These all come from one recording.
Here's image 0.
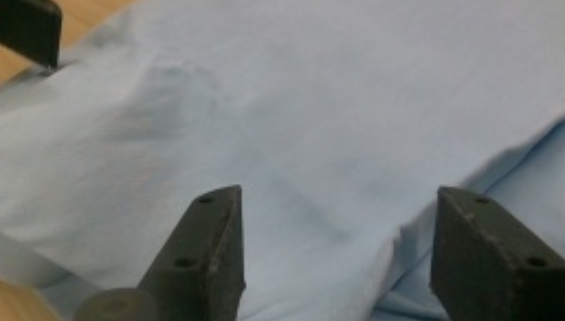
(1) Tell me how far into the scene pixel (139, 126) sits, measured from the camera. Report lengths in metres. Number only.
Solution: 0.195
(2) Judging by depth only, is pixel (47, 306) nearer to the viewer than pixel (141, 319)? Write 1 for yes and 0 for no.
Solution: 0
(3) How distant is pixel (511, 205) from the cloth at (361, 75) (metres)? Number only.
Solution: 0.081
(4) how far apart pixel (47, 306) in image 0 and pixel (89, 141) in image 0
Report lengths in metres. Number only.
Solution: 0.063
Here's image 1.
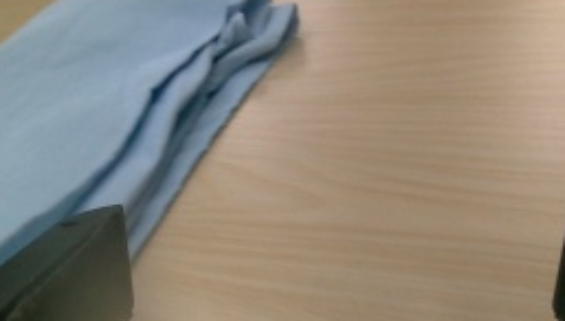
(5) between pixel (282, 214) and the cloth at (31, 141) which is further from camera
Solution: cloth at (31, 141)
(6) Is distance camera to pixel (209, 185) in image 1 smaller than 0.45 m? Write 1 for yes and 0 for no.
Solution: 1
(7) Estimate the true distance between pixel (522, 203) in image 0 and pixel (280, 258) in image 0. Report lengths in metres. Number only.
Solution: 0.069
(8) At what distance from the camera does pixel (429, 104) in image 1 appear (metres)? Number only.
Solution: 0.268
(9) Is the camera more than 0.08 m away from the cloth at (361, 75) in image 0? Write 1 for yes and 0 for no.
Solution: 1
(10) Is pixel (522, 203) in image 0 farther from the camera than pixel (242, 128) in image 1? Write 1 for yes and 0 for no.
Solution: 0
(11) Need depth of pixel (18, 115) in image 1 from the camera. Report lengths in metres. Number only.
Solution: 0.345
